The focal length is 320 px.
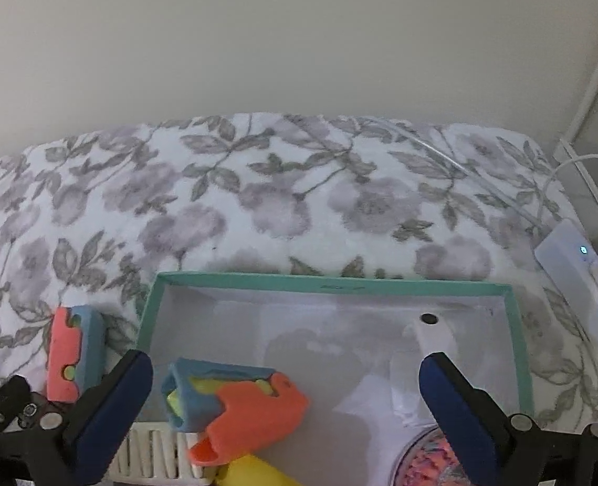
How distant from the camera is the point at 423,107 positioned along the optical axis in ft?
1.102

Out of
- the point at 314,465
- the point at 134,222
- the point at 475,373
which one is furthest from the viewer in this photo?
the point at 134,222

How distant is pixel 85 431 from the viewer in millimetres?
55

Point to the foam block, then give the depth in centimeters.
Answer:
(69, 356), 16.3 centimeters

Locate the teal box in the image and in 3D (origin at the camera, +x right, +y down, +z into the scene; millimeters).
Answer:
(328, 284), at (17, 24, 189)

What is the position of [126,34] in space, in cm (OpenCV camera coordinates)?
(-18.4, -23.3, 26.3)

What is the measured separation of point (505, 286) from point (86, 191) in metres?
0.370

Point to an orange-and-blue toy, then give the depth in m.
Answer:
(241, 402), 0.127 m

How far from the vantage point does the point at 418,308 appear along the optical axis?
200 millimetres

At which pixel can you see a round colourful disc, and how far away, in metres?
(429,482), 0.117 metres

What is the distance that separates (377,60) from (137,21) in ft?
0.859

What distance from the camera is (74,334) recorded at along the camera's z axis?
17.2 cm

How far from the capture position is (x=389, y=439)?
155mm

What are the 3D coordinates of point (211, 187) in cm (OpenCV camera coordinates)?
(-7.5, -4.8, 26.7)

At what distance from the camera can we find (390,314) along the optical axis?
20.0 cm

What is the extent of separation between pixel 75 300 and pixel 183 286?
0.335 feet

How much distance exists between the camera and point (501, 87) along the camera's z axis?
0.306 meters

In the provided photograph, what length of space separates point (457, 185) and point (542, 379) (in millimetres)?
185

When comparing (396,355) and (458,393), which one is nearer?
(458,393)

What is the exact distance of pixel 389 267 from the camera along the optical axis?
22.3 cm
